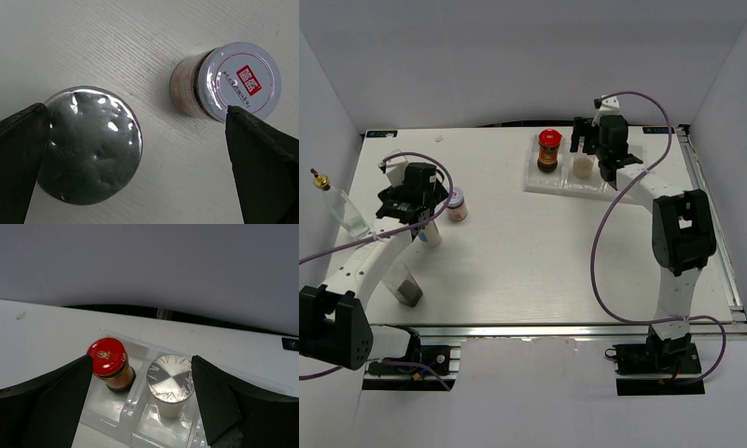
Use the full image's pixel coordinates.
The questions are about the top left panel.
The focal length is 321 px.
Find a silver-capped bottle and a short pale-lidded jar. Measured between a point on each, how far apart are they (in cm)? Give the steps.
Silver-capped bottle: at (90, 144), depth ≈ 15.4 cm
Short pale-lidded jar: at (238, 82), depth ≈ 22.5 cm
Difference across the image ≈ 9.7 cm
Depth difference = 22.5 − 15.4 = 7.1 cm
Total distance = √(difference across the image² + depth difference²) = √(9.7² + 7.1²) = 12.0 cm
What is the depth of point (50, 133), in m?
0.15
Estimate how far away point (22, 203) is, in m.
0.12
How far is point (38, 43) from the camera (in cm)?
29.2
